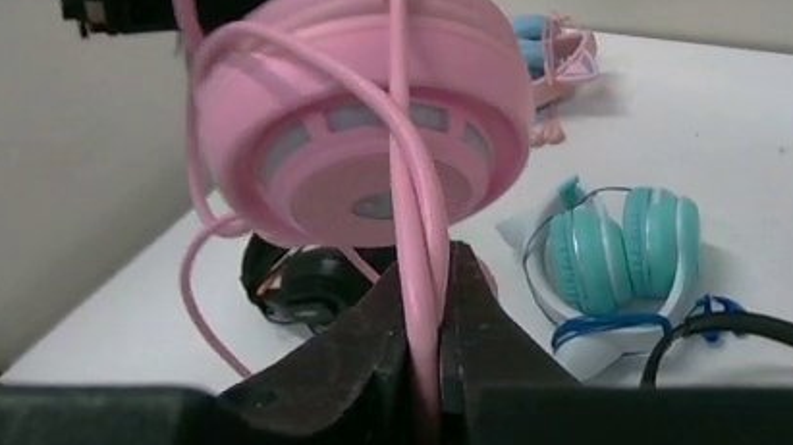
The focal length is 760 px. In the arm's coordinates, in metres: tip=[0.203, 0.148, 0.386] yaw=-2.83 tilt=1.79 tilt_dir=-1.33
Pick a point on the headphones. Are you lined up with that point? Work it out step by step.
Headphones: at (591, 264)
Going straight down, the gripper lands at: (438, 259)
Offset right in the picture ≈ 0.003 m
Offset up in the picture ≈ 0.289 m
Picture right, in the arm's axes = (cos(yaw), sin(yaw)) = (cos(-2.83), sin(-2.83)) = (-0.952, -0.307)
Picture up, in the arm's axes = (-sin(yaw), cos(yaw)) = (0.307, -0.952)
Move = offset right × picture right + offset up × picture up = 0.003 × (-0.952, -0.307) + 0.289 × (0.307, -0.952) = (0.086, -0.276) m
New position = tip + move = (0.203, 0.148) + (0.086, -0.276) = (0.289, -0.128) m
Distance to move = √(0.086² + (-0.276)²) = 0.289 m
Lined up (within 0.02 m)? 0.289 ≥ 0.02, so no
